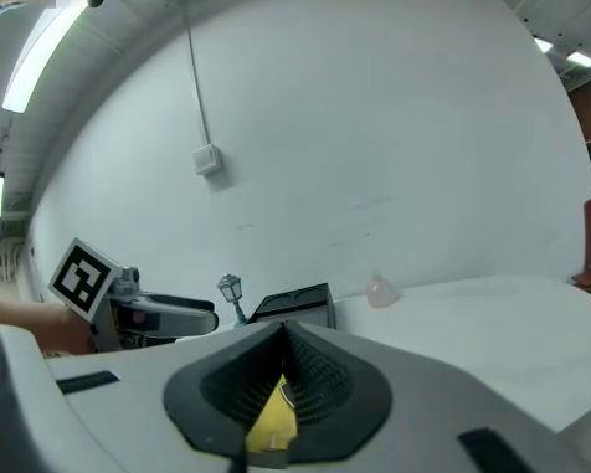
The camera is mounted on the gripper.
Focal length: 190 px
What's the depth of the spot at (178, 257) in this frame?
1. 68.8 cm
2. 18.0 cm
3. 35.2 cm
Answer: 1
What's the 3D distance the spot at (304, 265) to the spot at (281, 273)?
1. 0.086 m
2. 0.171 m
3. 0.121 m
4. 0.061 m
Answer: 1
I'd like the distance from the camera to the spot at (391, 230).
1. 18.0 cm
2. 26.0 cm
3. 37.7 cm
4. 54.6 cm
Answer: 4
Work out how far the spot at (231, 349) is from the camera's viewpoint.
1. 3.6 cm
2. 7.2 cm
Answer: 2
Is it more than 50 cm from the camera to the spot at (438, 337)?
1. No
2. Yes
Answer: 1
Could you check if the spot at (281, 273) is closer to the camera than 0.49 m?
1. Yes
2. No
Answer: 2
